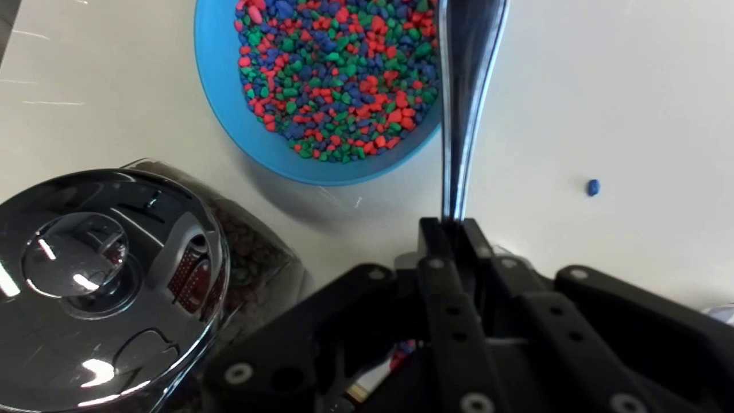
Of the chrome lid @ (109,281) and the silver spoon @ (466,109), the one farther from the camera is the chrome lid.
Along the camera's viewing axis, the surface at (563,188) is 289mm out.
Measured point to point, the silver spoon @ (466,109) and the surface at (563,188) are 187mm apart.
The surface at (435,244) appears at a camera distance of 145mm.
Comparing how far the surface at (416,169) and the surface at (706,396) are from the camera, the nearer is the surface at (706,396).
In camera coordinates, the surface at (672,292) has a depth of 282mm.
